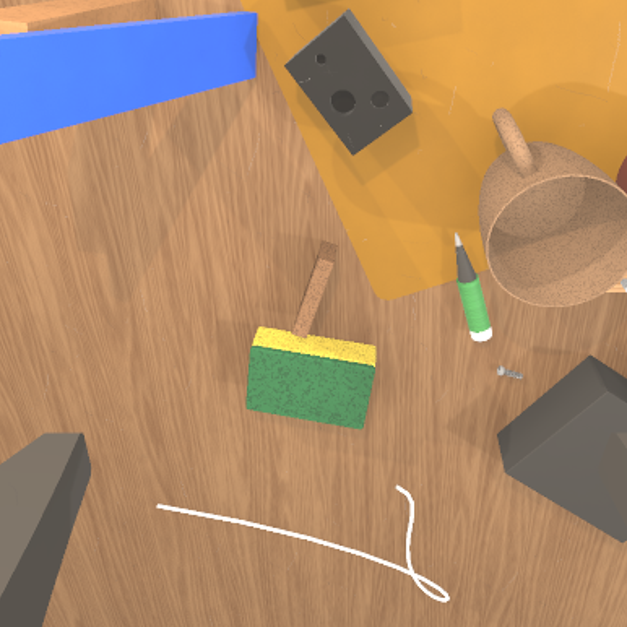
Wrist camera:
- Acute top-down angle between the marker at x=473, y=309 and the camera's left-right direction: 71 degrees
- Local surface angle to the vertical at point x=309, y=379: 90 degrees
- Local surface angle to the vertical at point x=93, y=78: 21 degrees
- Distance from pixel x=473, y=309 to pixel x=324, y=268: 12.1 cm
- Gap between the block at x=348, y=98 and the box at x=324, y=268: 8.6 cm
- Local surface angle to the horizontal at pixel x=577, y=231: 82 degrees
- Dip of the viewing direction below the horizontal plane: 57 degrees
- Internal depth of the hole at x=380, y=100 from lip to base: 0.4 cm
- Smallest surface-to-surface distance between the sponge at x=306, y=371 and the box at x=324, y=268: 1.7 cm
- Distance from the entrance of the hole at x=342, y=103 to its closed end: 0.9 cm
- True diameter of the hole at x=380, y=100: 1.1 cm
